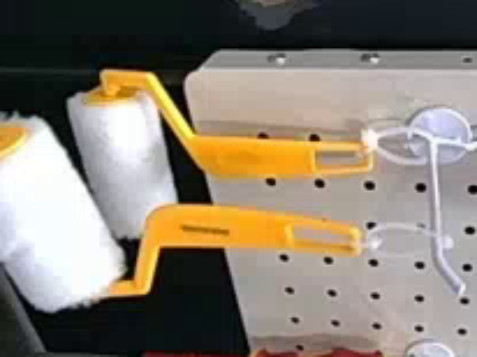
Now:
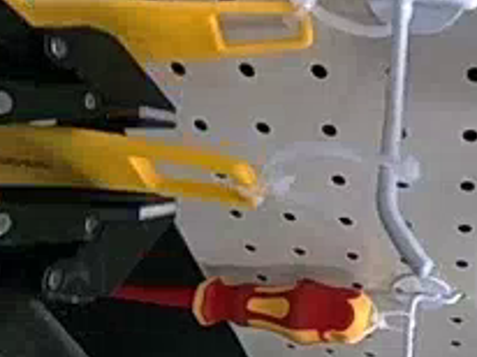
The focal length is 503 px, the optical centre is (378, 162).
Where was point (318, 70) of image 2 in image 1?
[369, 185]
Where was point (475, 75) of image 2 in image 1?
[473, 190]
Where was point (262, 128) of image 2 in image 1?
hidden
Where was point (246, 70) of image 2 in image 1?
[319, 183]
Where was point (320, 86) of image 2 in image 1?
[369, 195]
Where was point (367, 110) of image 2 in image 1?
[399, 211]
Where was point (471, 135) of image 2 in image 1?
[470, 230]
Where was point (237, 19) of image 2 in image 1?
[326, 152]
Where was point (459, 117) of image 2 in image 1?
[463, 217]
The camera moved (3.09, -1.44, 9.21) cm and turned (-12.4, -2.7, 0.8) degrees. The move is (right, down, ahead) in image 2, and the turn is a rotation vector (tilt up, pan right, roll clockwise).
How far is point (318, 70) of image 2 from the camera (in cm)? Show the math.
In image 1: (369, 185)
Lens distortion: small
Corrected for the turn = (369, 185) rotated by (12.4, 2.7, -0.8) degrees = (392, 75)
Disparity in x = 392 - 318 = 74 px
Pixels from centre = 392 - 378 = 14 px
Depth = (focal length * move right - pixels from centre * move ahead) / disparity = (503 * 3.09 - 14 * 9.21) / 74 = (1554.27 - 128.94) / 74 = 1425.33 / 74 = 19.3 cm
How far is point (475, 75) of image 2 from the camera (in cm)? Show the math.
In image 1: (473, 190)
Lens distortion: small
Corrected for the turn = (473, 190) rotated by (12.4, 2.7, -0.8) degrees = (499, 79)
Disparity in x = 499 - 475 = 24 px
Pixels from centre = 499 - 378 = 121 px
Depth = (focal length * move right - pixels from centre * move ahead) / disparity = (503 * 3.09 - 121 * 9.21) / 24 = (1554.27 - 1114.41) / 24 = 439.86 / 24 = 18.3 cm
